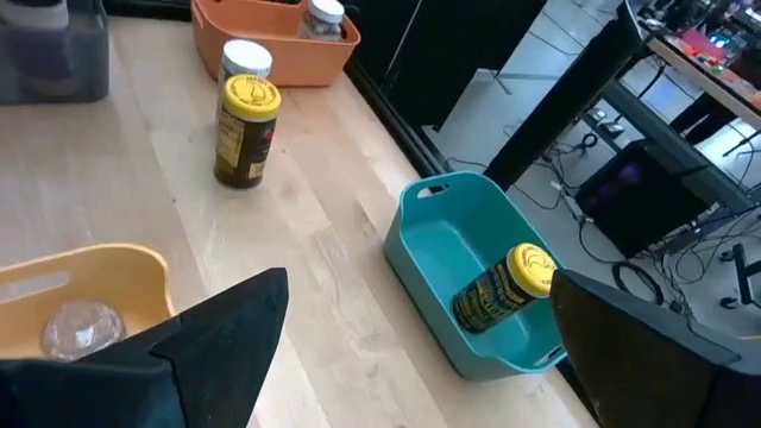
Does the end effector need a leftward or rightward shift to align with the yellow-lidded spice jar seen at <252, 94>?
Left, judging by the image.

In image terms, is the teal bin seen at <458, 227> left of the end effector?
No

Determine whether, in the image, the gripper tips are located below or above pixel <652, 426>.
The gripper tips appear above pixel <652, 426> in the image.

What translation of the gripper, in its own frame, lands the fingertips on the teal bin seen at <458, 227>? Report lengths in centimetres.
It's 8cm right, 12cm down and 34cm forward.

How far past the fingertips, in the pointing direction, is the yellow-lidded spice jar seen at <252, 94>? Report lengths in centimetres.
Roughly 25cm.

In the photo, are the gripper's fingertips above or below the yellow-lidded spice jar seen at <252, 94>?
In the photo, the gripper's fingertips are below the yellow-lidded spice jar seen at <252, 94>.

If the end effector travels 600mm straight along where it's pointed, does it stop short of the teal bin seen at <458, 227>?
No

